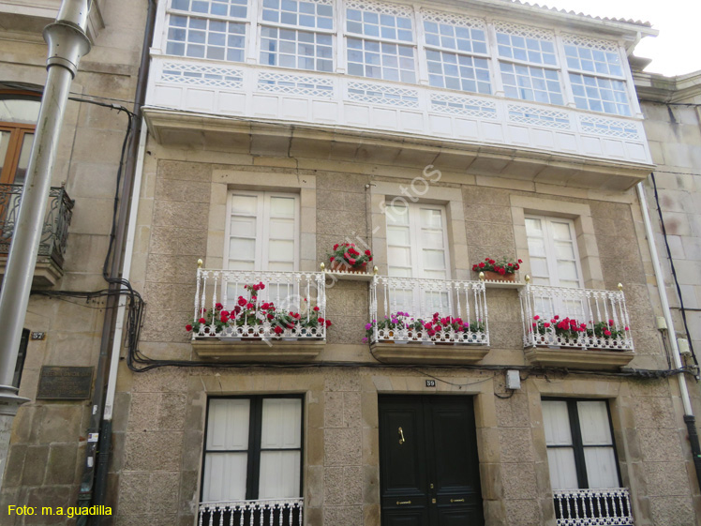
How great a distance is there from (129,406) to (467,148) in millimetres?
6380

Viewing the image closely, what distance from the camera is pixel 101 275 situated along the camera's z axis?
6.98 metres

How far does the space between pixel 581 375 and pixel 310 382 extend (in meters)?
4.30

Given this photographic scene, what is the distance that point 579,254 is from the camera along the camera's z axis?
8867 mm

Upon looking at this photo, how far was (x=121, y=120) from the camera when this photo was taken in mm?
7762

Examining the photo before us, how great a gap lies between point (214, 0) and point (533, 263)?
279 inches

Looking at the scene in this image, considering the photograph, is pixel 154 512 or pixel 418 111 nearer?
pixel 154 512

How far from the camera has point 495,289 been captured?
802cm

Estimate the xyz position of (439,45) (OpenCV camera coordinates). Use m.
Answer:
(1.61, -3.94, 9.03)

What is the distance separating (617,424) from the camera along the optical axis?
25.7ft

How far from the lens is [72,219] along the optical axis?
282 inches

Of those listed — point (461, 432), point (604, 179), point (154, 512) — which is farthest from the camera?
point (604, 179)

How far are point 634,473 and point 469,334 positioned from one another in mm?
3347

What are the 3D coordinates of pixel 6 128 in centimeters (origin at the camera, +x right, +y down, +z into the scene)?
(-526, -204, 760)

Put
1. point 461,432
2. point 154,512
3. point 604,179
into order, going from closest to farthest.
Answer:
point 154,512 < point 461,432 < point 604,179

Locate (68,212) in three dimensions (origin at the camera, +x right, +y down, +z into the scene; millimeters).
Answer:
(-4014, -721, 7098)

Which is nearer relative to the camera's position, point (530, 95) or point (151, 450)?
point (151, 450)

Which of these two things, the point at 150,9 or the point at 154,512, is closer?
the point at 154,512

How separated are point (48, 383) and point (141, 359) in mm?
1143

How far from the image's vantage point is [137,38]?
826 centimetres

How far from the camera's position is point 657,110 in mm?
10289

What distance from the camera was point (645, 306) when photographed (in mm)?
8601

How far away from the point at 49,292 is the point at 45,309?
242 mm
